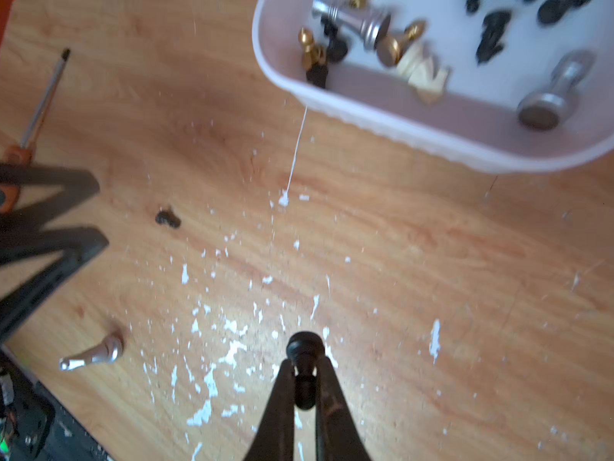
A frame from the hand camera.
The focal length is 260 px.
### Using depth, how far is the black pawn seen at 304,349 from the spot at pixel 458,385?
17.7 centimetres

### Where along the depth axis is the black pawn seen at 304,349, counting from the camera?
9.9 centimetres

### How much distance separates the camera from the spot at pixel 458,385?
20.7 centimetres

